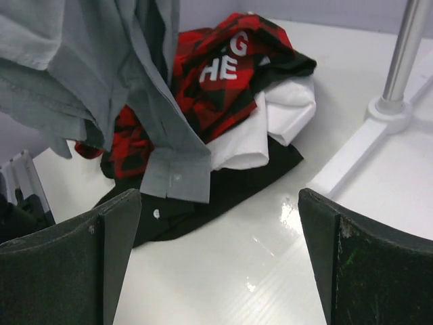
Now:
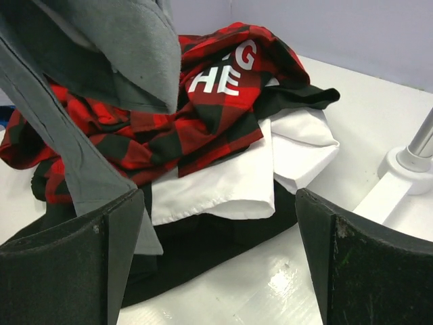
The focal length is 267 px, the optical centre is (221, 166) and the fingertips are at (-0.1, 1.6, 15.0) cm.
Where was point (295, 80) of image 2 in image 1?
[285, 54]
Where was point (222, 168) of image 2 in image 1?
[231, 134]
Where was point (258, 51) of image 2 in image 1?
[249, 38]
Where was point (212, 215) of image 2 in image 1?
[227, 168]
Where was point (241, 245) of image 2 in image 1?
[253, 188]
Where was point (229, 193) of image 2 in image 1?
[235, 150]
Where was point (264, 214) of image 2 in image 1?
[263, 162]
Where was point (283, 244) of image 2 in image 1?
[285, 184]
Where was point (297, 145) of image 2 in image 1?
[285, 108]
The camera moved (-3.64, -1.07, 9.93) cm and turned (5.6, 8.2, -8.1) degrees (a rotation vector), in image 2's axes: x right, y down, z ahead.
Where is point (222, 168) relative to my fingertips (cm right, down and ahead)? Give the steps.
Same point in image 1: (231, 134)
Lens distortion: small
Corrected for the turn = (231, 134) rotated by (-5.6, -8.2, 8.1) degrees = (195, 159)
Shift in x = 195 - 222 = -27 px
Pixels from centre = 195 - 221 = -26 px
Depth = (focal length * move right - pixels from centre * move ahead) / shift = (267 * (-3.64) - (-26) * 9.93) / (-27) = (-971.88 - (-258.18)) / (-27) = -713.7 / (-27) = 26.4 cm
Right of the camera = (x - centre x) * depth / focal length = (222 - 221) * 26.4 / 267 = 0.1 cm
Down from the camera = (y - centre y) * depth / focal length = (168 - 166) * 26.4 / 267 = 0.2 cm
Offset = (right, down, depth) - fingertips = (0.1, 0.2, 26.4) - (-0.1, 1.6, 15.0) = (0.2, -1.4, 11.4) cm
Between the fingers? no
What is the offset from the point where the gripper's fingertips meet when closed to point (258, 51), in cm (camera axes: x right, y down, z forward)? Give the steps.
Same point in image 1: (249, 38)
Lens distortion: small
Corrected for the turn = (249, 38) rotated by (-5.6, -8.2, 8.1) degrees = (226, 72)
Shift in x = 226 - 258 = -32 px
Pixels from centre = 226 - 221 = 5 px
Depth = (focal length * move right - pixels from centre * move ahead) / shift = (267 * (-3.64) - 5 * 9.93) / (-32) = (-971.88 - 49.65) / (-32) = -1021.53 / (-32) = 31.9 cm
Right of the camera = (x - centre x) * depth / focal length = (258 - 221) * 31.9 / 267 = 4.4 cm
Down from the camera = (y - centre y) * depth / focal length = (51 - 166) * 31.9 / 267 = -13.7 cm
Offset = (right, down, depth) - fingertips = (4.4, -13.7, 31.9) - (-0.1, 1.6, 15.0) = (4.5, -15.3, 16.9) cm
Between the fingers? no
